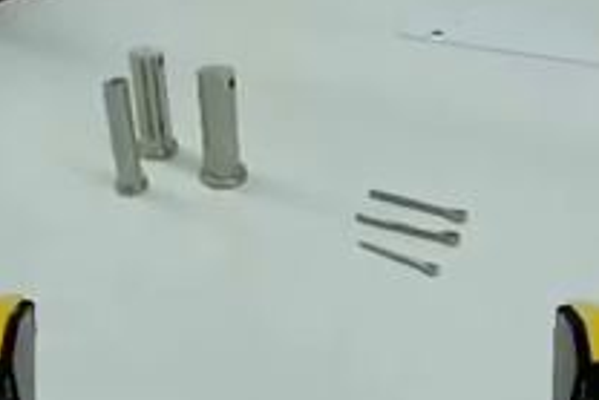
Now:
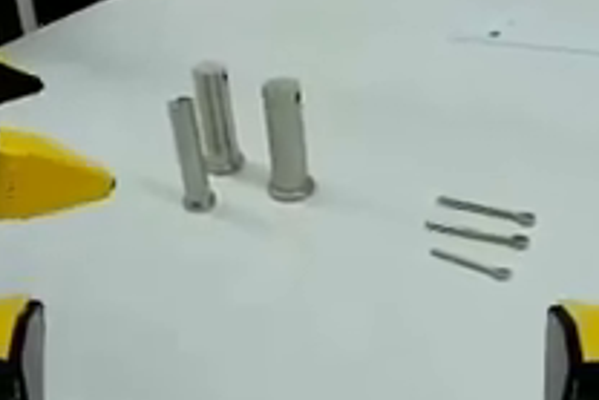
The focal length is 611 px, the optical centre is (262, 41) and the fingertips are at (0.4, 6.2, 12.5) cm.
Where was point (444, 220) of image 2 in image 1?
[375, 213]
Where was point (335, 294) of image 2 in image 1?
[264, 283]
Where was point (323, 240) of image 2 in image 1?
[257, 228]
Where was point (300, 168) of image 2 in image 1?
[233, 155]
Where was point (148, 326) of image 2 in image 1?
[76, 308]
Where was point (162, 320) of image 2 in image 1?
[90, 303]
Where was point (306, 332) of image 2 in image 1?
[234, 319]
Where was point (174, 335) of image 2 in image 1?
[102, 318]
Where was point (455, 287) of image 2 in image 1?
[386, 280]
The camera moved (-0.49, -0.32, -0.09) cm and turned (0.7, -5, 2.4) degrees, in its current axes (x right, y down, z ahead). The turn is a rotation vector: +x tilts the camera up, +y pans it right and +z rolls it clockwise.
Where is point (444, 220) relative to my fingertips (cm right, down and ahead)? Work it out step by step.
Same point in image 1: (375, 213)
Lens distortion: too large to triangulate
Estimated depth ≈ 28.8 cm
Right of the camera ≈ 9.1 cm
Down from the camera ≈ 9.0 cm
From the fingertips = (right, down, depth) - fingertips = (9.1, 9.0, 28.8) - (0.4, 6.2, 12.5) = (8.7, 2.8, 16.3) cm
Between the fingers? no
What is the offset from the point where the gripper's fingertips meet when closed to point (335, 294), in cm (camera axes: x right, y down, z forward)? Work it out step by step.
Same point in image 1: (264, 283)
Lens distortion: too large to triangulate
Estimated depth ≈ 24.9 cm
Right of the camera ≈ 3.2 cm
Down from the camera ≈ 11.1 cm
From the fingertips = (right, down, depth) - fingertips = (3.2, 11.1, 24.9) - (0.4, 6.2, 12.5) = (2.8, 4.9, 12.4) cm
Between the fingers? no
